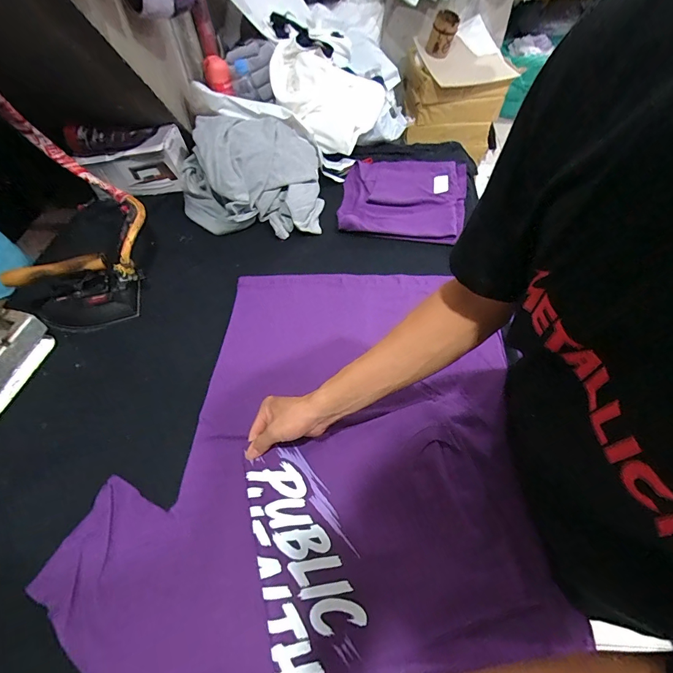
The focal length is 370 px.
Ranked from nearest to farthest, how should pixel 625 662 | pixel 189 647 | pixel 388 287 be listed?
pixel 625 662
pixel 189 647
pixel 388 287

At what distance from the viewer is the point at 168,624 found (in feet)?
1.520

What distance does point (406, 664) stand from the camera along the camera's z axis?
1.414 ft

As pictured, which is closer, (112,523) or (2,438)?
(112,523)

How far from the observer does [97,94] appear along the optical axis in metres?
0.778

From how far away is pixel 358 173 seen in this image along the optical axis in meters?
1.016

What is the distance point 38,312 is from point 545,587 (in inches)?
37.35

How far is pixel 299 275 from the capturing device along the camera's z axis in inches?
31.24

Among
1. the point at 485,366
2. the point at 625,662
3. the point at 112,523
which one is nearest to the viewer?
the point at 625,662

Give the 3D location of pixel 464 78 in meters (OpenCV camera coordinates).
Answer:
(0.493, -0.992, 1.438)

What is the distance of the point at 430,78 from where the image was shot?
4.664ft

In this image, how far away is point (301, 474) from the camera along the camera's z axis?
534 mm

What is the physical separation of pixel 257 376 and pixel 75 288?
16.74 inches

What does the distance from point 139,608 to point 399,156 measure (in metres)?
1.106

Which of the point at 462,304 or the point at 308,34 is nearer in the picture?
the point at 462,304

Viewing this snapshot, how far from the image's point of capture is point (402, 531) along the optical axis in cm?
50.7

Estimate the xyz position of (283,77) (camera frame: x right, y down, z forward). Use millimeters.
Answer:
(-149, -726, 1051)

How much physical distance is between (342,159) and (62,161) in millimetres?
660

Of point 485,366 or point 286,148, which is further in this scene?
point 286,148

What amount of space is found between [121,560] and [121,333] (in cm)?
42.2

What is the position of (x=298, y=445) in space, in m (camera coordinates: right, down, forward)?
(-0.057, 0.162, 0.555)

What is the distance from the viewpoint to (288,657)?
1.396ft

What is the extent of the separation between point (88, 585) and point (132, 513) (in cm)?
9.2
